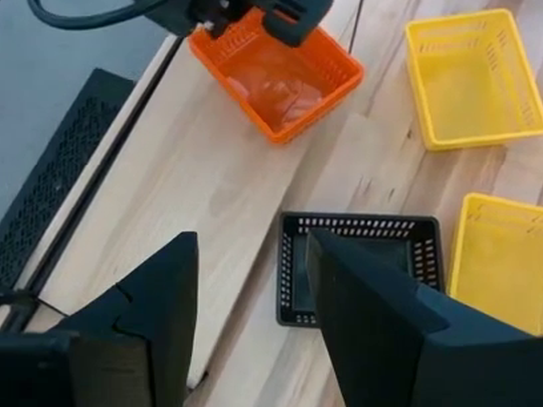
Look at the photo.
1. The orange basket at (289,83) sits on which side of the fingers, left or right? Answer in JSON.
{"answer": "right"}
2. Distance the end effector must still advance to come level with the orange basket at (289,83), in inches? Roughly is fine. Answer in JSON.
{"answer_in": 17}
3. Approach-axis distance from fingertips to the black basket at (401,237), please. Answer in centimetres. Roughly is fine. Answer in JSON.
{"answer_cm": 32}
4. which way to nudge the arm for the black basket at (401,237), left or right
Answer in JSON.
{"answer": "right"}
